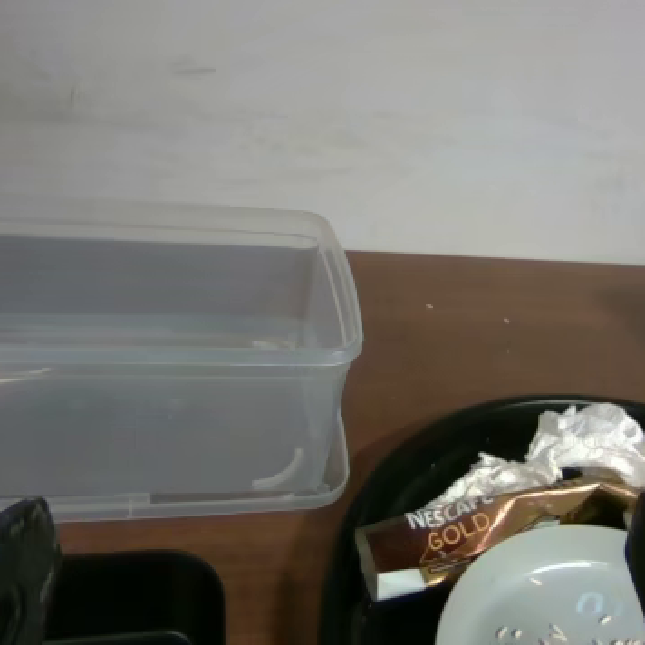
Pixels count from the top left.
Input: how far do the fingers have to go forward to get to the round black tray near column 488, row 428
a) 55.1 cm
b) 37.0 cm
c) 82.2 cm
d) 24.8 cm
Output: d
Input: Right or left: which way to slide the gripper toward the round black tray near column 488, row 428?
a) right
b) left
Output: a
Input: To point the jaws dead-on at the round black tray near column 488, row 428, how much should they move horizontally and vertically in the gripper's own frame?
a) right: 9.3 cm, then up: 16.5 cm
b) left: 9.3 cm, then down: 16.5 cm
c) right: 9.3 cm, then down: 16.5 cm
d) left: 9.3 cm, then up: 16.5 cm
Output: c
